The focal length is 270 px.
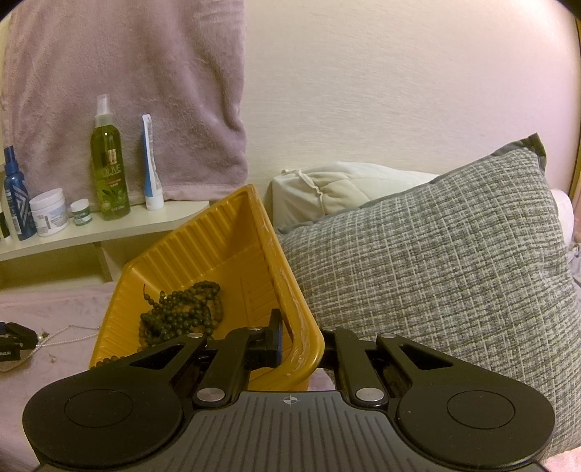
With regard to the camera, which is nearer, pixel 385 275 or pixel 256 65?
pixel 385 275

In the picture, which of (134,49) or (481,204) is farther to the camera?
(134,49)

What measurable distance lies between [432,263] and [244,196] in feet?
0.714

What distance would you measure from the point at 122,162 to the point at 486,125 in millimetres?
840

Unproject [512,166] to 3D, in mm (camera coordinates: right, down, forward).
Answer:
(243, -93, 213)

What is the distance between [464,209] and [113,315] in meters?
0.380

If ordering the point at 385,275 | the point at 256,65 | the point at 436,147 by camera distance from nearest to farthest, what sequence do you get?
1. the point at 385,275
2. the point at 256,65
3. the point at 436,147

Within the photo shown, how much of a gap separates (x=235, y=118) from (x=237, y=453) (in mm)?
400

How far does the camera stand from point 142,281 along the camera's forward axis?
0.317 metres

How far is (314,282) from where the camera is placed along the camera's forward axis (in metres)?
0.300

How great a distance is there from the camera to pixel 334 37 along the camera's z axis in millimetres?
365

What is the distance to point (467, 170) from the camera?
0.836 ft

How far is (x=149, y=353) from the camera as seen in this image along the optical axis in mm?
69

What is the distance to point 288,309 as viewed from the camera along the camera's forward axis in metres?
0.124

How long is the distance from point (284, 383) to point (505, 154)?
33.5 centimetres

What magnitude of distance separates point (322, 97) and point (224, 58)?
0.190 m

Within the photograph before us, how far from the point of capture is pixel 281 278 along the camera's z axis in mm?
145

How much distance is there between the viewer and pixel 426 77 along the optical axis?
44.3 cm

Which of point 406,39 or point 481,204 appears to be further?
point 406,39

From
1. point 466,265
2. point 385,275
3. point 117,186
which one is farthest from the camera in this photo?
point 117,186

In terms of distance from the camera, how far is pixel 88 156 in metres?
0.305

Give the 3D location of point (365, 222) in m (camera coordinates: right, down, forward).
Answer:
(0.085, -0.033, 0.296)

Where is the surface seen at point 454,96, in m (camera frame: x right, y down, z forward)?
(0.391, -0.369, 0.481)
